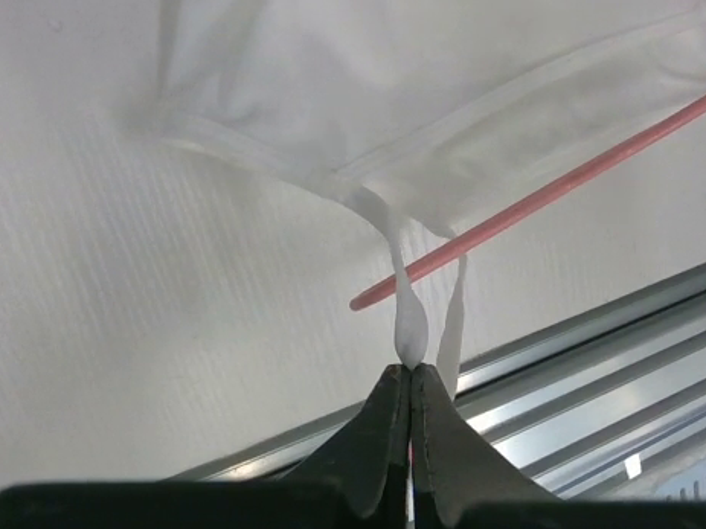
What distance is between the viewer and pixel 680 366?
31.9 cm

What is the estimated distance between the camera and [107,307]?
8.84 inches

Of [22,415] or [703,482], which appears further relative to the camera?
[703,482]

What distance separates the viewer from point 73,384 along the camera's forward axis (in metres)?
0.23

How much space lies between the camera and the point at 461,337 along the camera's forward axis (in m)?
0.27

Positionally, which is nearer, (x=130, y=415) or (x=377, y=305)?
(x=130, y=415)

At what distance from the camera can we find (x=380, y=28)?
23.6 cm

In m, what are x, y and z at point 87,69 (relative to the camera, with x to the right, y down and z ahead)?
(-0.088, -0.065, 0.211)

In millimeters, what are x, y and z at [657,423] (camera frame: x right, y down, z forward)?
(174, 90, 319)

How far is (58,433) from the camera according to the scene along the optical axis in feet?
0.74

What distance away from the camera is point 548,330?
11.31 inches

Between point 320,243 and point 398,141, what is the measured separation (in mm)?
52

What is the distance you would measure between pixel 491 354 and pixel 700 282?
13.6cm

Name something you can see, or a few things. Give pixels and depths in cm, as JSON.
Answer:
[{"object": "tabletop", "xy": [51, 319], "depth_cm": 22.0}]

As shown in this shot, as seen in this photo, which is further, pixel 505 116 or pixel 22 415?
pixel 505 116

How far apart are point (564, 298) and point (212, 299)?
0.17m

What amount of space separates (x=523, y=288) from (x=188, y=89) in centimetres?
16.8

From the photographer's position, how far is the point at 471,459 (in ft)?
0.28
